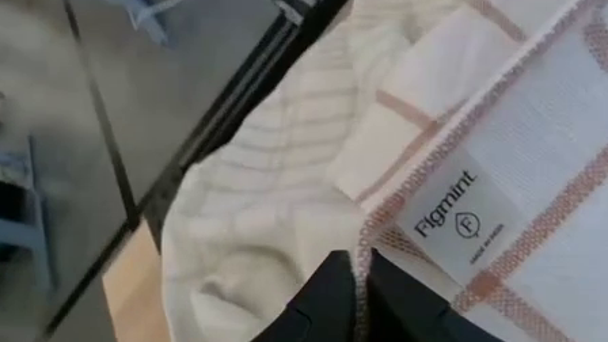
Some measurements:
Query: How far back from the lens is the spot at (31, 12)?
Result: 150.3 in
Query: I want to know how far the spot at (291, 272) is from the camera.
Result: 9.6 in
Query: Estimate depth: the spot at (320, 41).
Result: 13.9 in
